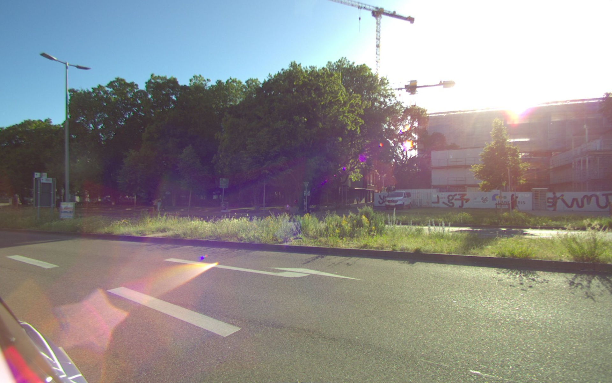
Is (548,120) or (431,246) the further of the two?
(548,120)

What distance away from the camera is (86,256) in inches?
330

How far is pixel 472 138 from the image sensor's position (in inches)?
2828

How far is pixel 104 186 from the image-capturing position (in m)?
49.3

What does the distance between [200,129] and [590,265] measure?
43.4 meters

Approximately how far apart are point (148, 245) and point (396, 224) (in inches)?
322

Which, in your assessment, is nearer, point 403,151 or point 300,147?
point 300,147

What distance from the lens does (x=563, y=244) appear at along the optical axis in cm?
742

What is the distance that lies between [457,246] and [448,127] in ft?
244

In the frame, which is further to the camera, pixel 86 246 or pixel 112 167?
pixel 112 167

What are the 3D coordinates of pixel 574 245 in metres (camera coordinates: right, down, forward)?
(6.30, 1.24, 7.34)

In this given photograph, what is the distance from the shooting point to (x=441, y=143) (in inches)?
2366

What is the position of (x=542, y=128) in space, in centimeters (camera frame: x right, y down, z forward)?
(5063, -1254, 6668)

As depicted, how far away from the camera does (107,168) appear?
4591cm

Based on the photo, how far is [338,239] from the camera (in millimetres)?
8861

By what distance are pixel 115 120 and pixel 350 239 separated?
5425 cm

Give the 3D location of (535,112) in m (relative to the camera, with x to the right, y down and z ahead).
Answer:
(49.70, -16.07, 67.34)

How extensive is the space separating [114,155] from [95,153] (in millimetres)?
2647

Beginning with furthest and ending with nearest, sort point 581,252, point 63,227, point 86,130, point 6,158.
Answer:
point 6,158 > point 86,130 > point 63,227 > point 581,252

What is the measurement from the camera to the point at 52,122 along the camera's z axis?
210ft

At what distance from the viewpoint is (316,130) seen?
29.8 m

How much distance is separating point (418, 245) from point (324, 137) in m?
26.7

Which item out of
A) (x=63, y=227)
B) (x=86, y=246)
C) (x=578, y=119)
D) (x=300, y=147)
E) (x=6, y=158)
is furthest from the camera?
(x=578, y=119)
